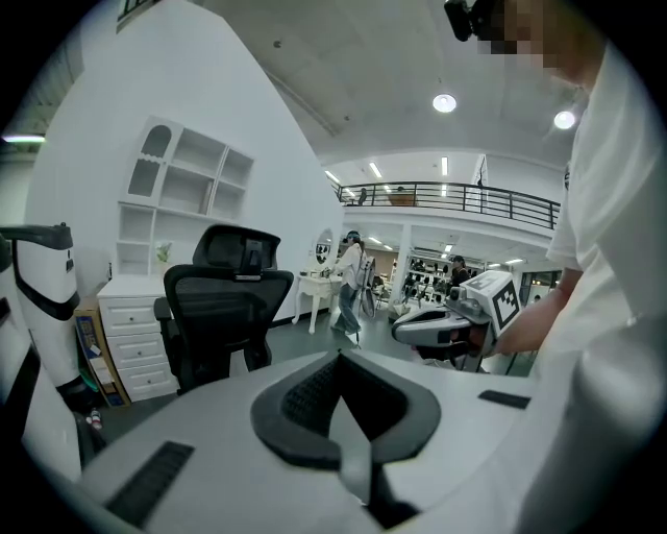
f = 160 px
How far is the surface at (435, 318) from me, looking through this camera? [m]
That's 0.213m.
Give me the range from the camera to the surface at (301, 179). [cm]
Looks like 183.3cm.
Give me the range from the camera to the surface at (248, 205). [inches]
The depth is 51.1in.
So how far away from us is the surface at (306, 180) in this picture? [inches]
Roughly 75.8in.
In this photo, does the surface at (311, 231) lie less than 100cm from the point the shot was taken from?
No.
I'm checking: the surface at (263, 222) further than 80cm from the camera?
Yes.
